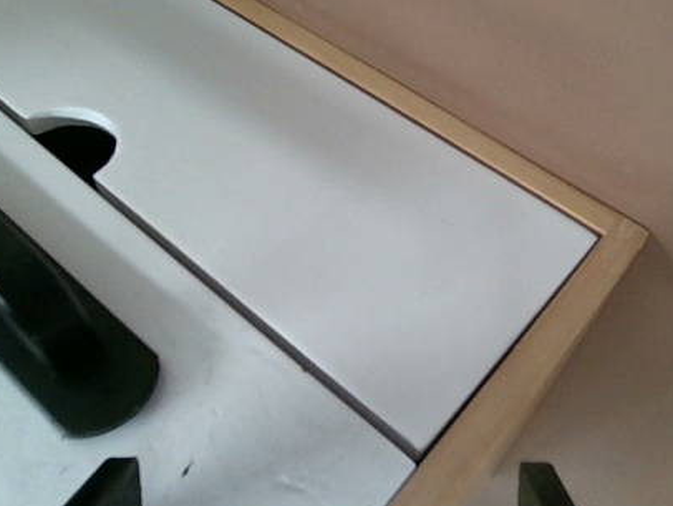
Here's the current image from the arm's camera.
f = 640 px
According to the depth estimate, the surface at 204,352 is one hundred seventy-nine millimetres from the camera.
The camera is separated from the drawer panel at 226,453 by one hundred sixty-two millimetres.
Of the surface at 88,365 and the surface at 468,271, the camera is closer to the surface at 88,365.
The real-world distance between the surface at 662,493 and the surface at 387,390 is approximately two hundred millimetres.
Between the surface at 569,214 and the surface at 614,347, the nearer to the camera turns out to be the surface at 569,214.
